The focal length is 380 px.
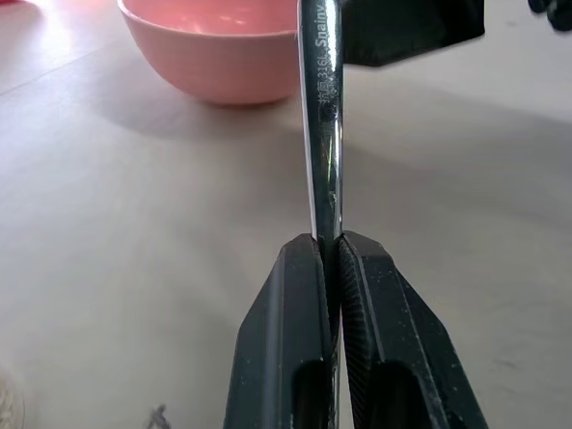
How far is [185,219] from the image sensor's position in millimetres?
188

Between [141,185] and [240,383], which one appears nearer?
[240,383]

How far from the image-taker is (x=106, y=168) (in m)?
0.215

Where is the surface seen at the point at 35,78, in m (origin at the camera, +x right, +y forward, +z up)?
(-0.186, 0.282, 0.101)

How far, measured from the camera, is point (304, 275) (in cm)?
7.4

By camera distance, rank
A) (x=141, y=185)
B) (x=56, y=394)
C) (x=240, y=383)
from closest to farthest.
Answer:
(x=240, y=383), (x=56, y=394), (x=141, y=185)

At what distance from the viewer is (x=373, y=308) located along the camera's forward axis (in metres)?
0.065

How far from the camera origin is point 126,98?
0.266m

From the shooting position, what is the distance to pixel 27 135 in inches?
9.20

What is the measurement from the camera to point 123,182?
0.207 metres

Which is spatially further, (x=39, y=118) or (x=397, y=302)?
(x=39, y=118)

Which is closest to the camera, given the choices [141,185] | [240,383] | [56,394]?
[240,383]

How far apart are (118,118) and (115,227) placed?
0.099 meters

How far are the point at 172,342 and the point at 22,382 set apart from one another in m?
0.051

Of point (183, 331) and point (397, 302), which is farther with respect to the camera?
point (183, 331)

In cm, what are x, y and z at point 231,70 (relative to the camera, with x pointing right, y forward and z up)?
(-2.8, 19.9, 7.5)

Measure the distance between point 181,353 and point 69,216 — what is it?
0.098 m

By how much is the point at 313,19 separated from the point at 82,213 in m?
0.148

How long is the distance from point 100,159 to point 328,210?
17.6 centimetres

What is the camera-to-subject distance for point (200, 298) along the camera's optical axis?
15.5 centimetres

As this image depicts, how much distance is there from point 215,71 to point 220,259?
0.328ft

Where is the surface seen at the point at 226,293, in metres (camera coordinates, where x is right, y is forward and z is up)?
(-0.024, 0.155, -0.032)

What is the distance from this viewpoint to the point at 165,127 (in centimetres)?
24.2
